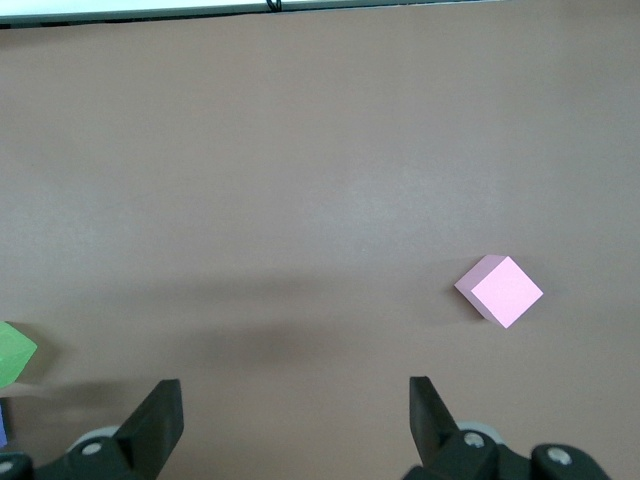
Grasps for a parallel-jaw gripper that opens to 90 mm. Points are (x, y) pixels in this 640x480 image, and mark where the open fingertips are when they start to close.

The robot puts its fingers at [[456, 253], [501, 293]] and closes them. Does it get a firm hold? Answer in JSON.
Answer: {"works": false, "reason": "finger_hits_object"}

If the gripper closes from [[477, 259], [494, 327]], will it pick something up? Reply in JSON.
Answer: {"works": true}

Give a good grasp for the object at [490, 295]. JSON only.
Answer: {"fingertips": [[468, 312], [521, 264]]}

